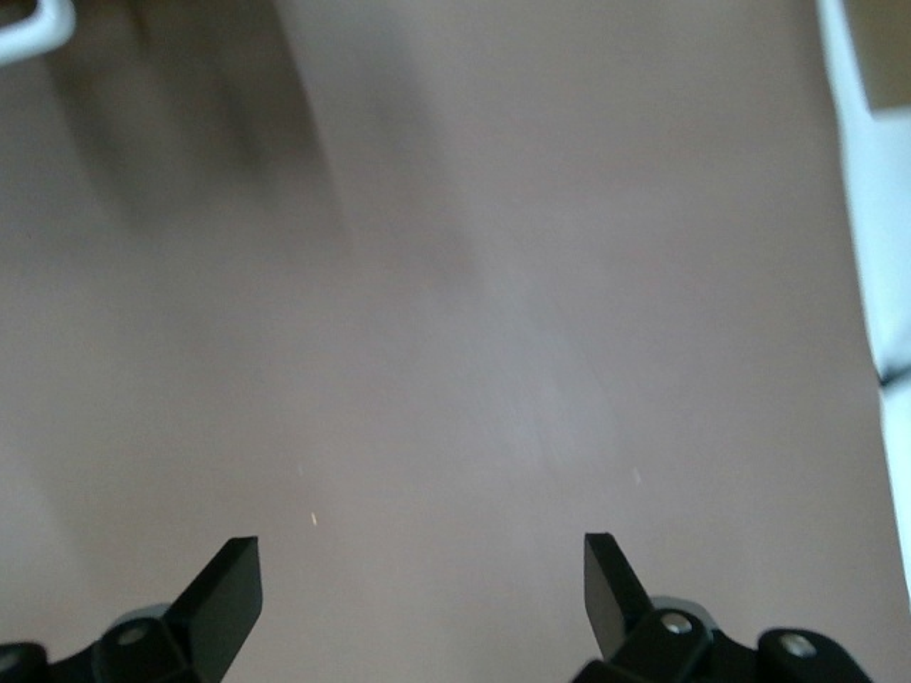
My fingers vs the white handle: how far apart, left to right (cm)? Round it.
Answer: 18 centimetres to the left
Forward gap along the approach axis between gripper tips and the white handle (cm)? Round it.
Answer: about 11 centimetres
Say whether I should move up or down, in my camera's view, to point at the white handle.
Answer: up
